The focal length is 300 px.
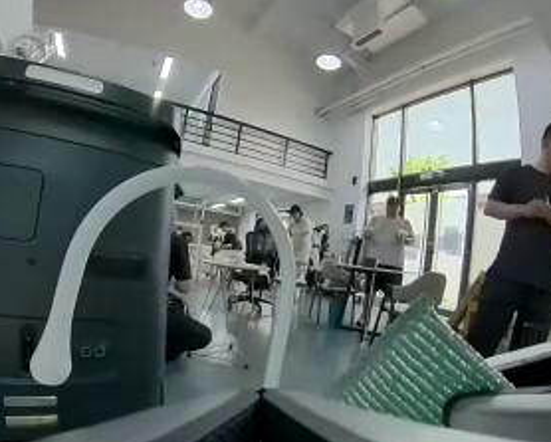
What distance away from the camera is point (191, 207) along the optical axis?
6.359 metres

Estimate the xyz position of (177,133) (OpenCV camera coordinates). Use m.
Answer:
(-0.195, -0.178, 0.573)

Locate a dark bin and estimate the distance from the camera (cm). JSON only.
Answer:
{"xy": [20, 260], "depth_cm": 39.5}

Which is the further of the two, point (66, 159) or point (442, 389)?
point (66, 159)

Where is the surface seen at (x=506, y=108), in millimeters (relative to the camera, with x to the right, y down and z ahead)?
(3792, -1902, 4154)

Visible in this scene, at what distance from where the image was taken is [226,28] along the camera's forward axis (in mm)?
5522

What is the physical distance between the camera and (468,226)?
14.741ft

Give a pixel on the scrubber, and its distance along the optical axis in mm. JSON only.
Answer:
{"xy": [419, 365], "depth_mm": 131}

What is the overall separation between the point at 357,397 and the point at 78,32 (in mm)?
6243

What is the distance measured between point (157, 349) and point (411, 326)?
1.907ft

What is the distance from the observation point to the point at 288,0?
491.9cm

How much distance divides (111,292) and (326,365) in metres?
2.092

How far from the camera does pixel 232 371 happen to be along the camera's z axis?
1817 mm

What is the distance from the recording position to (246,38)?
582.9 cm

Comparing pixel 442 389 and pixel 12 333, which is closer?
pixel 442 389

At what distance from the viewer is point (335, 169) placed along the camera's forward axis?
23.309 ft

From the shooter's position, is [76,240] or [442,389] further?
[76,240]

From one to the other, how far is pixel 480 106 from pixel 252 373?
18.257ft

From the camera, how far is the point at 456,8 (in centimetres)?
417.2

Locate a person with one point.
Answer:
(538, 238)
